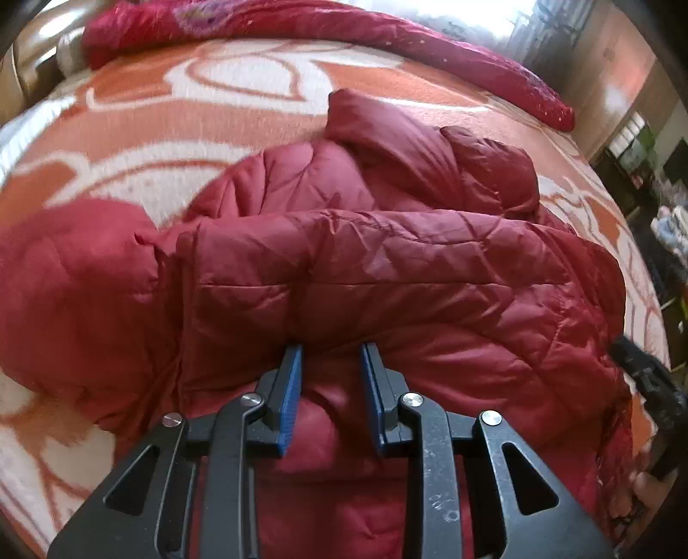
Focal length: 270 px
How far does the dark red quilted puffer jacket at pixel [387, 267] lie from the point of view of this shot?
The dark red quilted puffer jacket at pixel [387, 267] sits about 103 millimeters away.
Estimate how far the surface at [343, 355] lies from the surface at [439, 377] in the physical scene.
It comes to 44 millimeters.
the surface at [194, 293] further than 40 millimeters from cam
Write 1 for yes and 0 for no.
1
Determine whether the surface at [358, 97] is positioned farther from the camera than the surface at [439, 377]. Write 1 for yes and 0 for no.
1
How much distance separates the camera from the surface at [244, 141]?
Depth: 235 millimeters.
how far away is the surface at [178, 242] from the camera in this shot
It's roughly 93 millimeters from the lens.
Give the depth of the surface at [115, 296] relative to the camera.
The camera is 78 millimeters from the surface at [115, 296].
